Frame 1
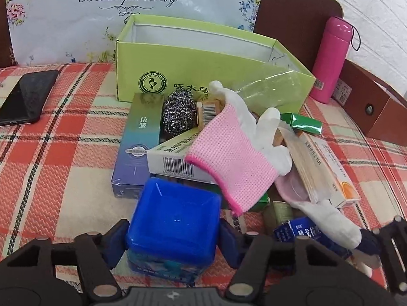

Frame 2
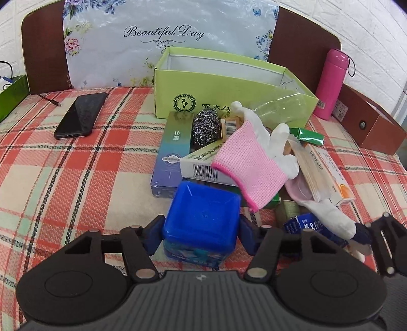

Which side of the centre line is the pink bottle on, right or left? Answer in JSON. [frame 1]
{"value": "right"}
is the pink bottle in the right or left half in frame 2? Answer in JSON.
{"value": "right"}
